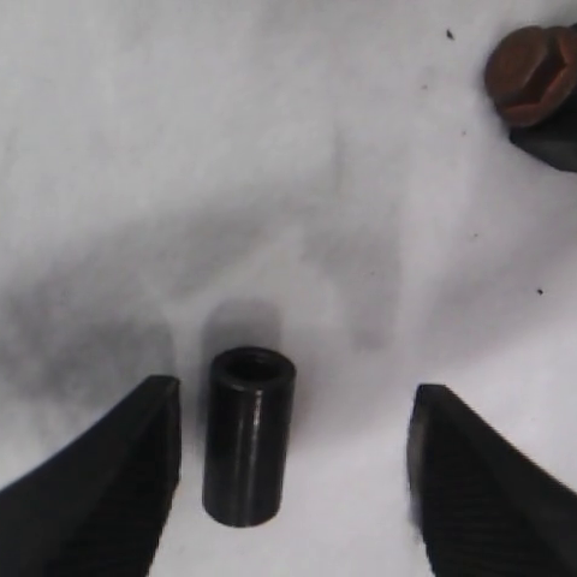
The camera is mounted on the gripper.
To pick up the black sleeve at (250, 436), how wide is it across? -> 0.6 inches.
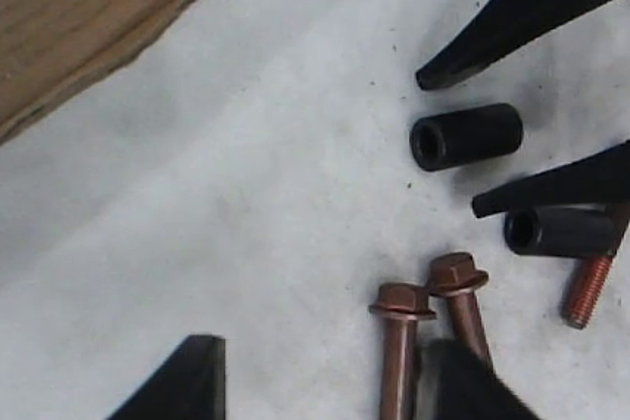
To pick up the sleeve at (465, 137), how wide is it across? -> 0.7 inches.
